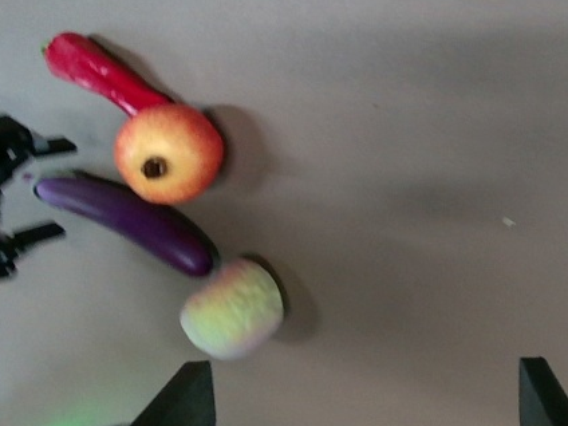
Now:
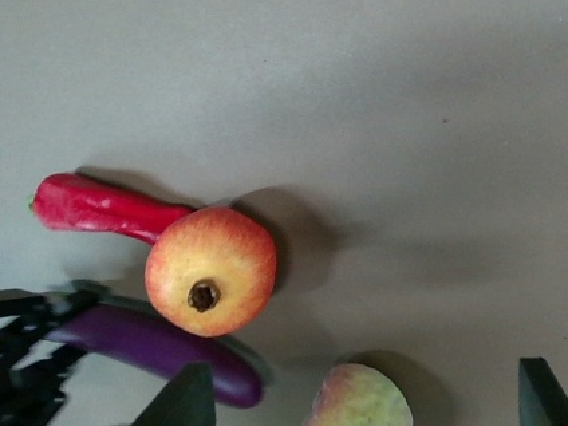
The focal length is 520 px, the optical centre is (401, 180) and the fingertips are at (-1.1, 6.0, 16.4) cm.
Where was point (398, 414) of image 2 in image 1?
[271, 309]
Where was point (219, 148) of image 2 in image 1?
[206, 61]
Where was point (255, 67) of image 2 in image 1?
[252, 10]
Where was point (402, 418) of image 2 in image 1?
[273, 313]
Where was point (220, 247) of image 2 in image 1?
[178, 137]
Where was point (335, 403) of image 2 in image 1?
[226, 283]
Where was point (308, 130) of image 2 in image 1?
[276, 74]
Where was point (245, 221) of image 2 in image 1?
[206, 125]
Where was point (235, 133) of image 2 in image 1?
[222, 55]
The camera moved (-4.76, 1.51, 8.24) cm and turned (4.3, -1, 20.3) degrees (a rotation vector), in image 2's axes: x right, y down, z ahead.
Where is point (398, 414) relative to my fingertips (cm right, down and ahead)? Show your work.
Same point in image 1: (271, 309)
Lens distortion: small
With the camera's turn undone = (271, 309) rotated by (-4.3, 1, -20.3) degrees = (338, 387)
Parallax in x = 338 - 398 = -60 px
Pixels from centre = 338 - 401 = -63 px
Depth = (focal length · move right - pixels from centre · move ahead) / parallax = (520 · (-4.76) - (-63) · 8.24) / (-60) = (-2475.2 - (-519.12)) / (-60) = -1956.08 / (-60) = 32.6 cm
Right of the camera = (x - centre x) · depth / focal length = (398 - 401) · 32.6 / 520 = -0.2 cm
Down from the camera = (y - centre y) · depth / focal length = (414 - 180) · 32.6 / 520 = 14.7 cm
Offset = (right, down, depth) - fingertips = (-0.2, 14.7, 32.6) - (-1.1, 6.0, 16.4) = (0.9, 8.7, 16.2) cm
Between the fingers? no
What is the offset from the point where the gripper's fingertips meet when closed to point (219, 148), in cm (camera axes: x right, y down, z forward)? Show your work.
Same point in image 1: (206, 61)
Lens distortion: small
With the camera's turn undone = (206, 61) rotated by (-4.3, 1, -20.3) degrees = (196, 173)
Parallax in y = 173 - 148 = 25 px
Pixels from centre = 173 - 180 = -7 px
Depth = (focal length · move down - pixels from centre · move ahead) / parallax = (520 · 1.51 - (-7) · 8.24) / 25 = (785.2 - (-57.68)) / 25 = 842.88 / 25 = 33.7 cm
Right of the camera = (x - centre x) · depth / focal length = (219 - 401) · 33.7 / 520 = -11.8 cm
Down from the camera = (y - centre y) · depth / focal length = (148 - 180) · 33.7 / 520 = -2.1 cm
Offset = (right, down, depth) - fingertips = (-11.8, -2.1, 33.7) - (-1.1, 6.0, 16.4) = (-10.7, -8.1, 17.3) cm
Between the fingers? no
